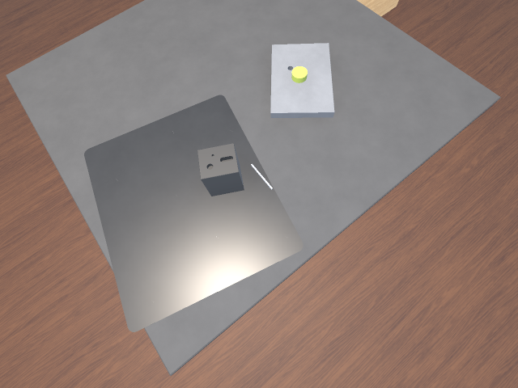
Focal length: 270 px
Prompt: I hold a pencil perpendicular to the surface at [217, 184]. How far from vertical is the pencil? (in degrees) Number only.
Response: 90

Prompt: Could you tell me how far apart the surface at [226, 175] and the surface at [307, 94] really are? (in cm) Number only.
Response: 25.8

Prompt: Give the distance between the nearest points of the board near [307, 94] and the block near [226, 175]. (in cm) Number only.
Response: 12.1

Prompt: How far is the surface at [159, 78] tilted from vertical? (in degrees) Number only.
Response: 90

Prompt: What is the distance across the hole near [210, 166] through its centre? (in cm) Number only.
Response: 1.1

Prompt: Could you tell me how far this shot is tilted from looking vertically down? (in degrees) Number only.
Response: 21

